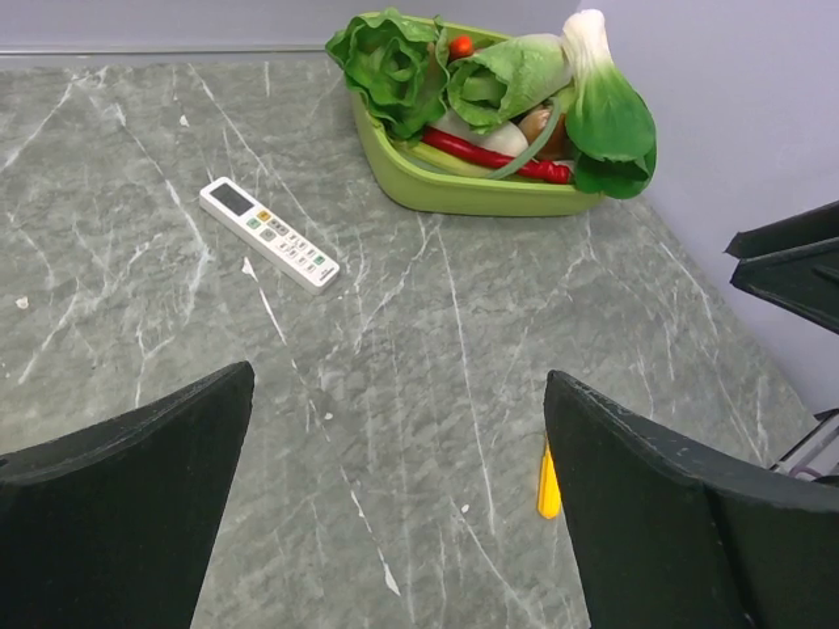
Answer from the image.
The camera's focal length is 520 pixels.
From the camera's view, which side of the yellow-handled screwdriver at x=548, y=505 should you push, left or right, to slide it toward the white remote control at x=243, y=215?
Answer: right
From the viewpoint of someone facing the lens, which side is the yellow-handled screwdriver at x=548, y=505 on when compared to the white remote control at x=243, y=215, right or left?
Answer: left
If this photo were flipped upside down, would the white remote control at x=243, y=215 appear above the yellow-handled screwdriver at x=548, y=505?
Answer: no
